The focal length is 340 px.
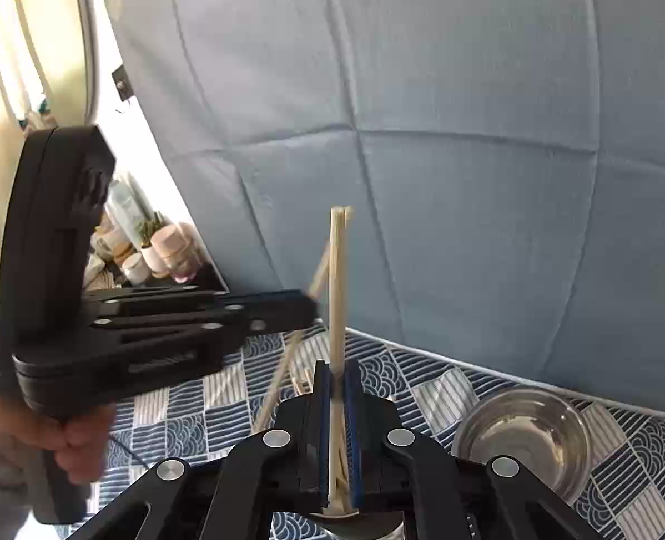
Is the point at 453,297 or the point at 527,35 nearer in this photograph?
the point at 527,35

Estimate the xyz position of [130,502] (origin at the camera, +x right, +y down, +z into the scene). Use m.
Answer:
(-0.045, 0.051, 0.052)

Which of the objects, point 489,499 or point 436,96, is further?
point 436,96

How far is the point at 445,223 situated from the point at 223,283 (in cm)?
49.6

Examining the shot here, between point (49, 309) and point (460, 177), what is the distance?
0.949 ft

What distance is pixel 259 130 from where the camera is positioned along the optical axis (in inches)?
13.95

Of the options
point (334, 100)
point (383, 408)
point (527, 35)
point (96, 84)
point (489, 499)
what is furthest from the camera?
point (96, 84)

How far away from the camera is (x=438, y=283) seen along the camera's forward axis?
0.360 metres

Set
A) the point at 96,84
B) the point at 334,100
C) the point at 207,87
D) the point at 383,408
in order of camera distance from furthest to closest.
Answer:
the point at 96,84, the point at 207,87, the point at 334,100, the point at 383,408

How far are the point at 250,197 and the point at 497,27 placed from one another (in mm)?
359

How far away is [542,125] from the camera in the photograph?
200 mm

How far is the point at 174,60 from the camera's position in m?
0.343

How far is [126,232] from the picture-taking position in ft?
2.194

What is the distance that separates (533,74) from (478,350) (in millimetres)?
324

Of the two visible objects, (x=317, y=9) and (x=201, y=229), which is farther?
(x=201, y=229)

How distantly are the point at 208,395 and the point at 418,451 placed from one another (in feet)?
1.598

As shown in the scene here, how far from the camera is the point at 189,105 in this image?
0.386 meters

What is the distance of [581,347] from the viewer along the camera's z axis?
0.295m

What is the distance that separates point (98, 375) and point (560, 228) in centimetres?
31.5

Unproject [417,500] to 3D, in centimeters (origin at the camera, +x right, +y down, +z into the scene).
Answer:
(1.8, 4.8, 5.9)

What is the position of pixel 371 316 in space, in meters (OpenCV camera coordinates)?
(0.054, 0.065, 0.471)

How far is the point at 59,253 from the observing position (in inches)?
3.59

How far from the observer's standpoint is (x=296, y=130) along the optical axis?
1.075 feet
